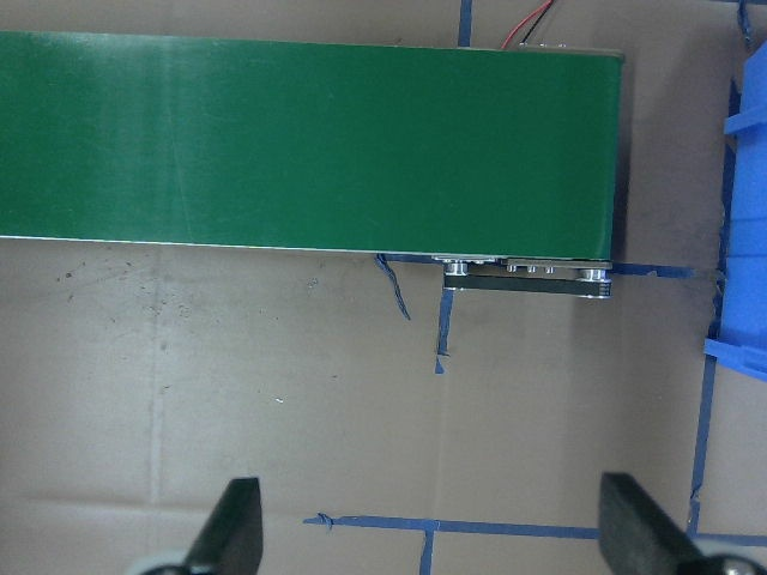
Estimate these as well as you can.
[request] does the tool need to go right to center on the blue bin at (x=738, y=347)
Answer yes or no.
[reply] Yes
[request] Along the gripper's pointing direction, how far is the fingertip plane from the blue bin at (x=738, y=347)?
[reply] 0.283 metres
